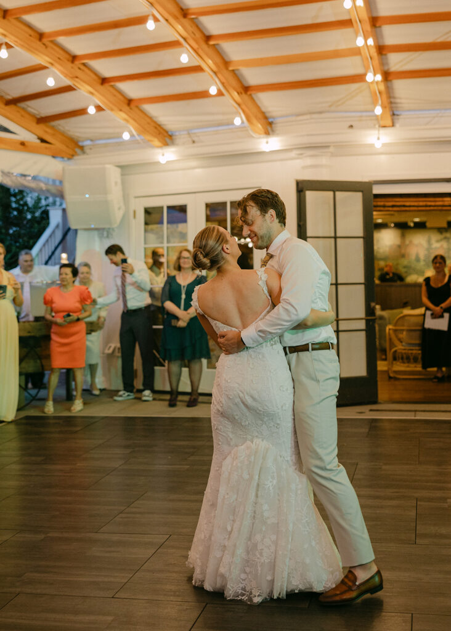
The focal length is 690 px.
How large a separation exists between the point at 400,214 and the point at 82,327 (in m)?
8.90

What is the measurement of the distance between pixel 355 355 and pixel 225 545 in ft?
15.4

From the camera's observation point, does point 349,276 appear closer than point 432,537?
No

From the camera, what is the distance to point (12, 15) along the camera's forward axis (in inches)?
218

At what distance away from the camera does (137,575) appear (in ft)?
9.70

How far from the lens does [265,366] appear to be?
8.95 ft

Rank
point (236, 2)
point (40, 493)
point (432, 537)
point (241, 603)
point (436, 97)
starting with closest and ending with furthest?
point (241, 603), point (432, 537), point (40, 493), point (236, 2), point (436, 97)

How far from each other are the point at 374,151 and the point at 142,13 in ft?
9.75

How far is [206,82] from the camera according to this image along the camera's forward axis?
6.64 meters

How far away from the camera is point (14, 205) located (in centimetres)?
1614

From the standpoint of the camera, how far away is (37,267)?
952 centimetres

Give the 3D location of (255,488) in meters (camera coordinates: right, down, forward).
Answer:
(0.12, 0.68, 2.70)

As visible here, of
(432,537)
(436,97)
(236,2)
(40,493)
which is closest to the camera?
(432,537)

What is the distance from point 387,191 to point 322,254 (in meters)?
1.09

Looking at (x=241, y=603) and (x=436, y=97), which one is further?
(x=436, y=97)

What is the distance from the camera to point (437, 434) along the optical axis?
18.6ft

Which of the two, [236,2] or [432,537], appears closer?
[432,537]

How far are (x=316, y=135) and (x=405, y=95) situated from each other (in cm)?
98

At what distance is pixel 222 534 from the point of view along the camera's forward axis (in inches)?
107

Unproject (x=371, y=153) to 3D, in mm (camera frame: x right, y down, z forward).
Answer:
(1559, -1736, 7352)

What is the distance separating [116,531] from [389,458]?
220cm

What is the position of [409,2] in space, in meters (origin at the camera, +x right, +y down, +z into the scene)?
(1.37, -2.34, 5.12)

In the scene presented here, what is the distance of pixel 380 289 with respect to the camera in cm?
1279
